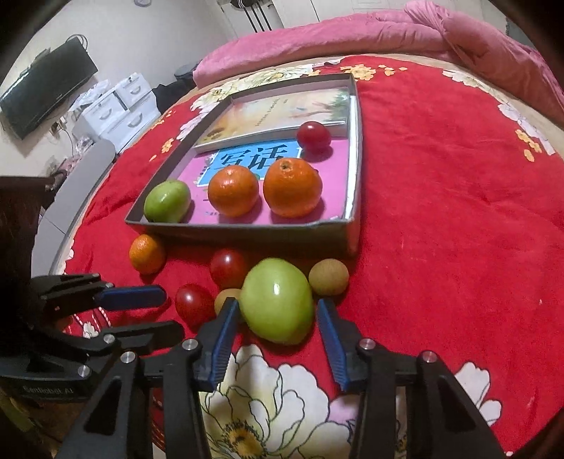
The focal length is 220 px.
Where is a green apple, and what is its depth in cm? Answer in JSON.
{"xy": [275, 300], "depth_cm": 10.6}
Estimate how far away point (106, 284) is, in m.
0.129
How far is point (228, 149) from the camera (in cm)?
24.8
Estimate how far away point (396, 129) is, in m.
0.173
